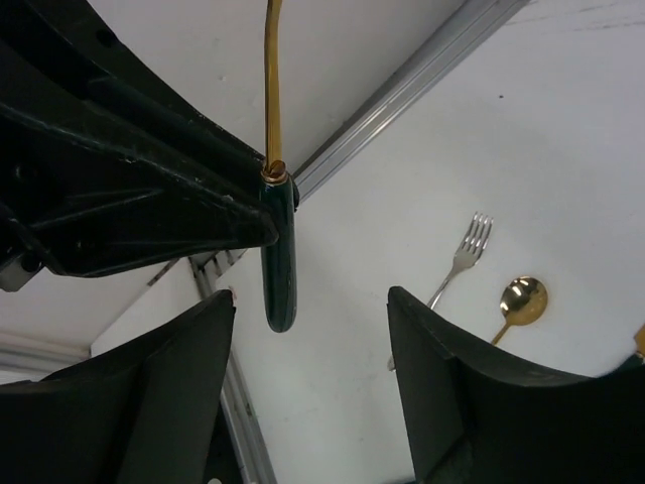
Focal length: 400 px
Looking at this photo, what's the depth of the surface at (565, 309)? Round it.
14 in.
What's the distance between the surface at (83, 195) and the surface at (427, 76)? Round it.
22 in.
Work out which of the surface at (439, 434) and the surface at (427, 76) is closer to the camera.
The surface at (439, 434).
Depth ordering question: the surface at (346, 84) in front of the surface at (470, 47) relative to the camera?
No.
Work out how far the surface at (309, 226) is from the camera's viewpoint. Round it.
23 in.
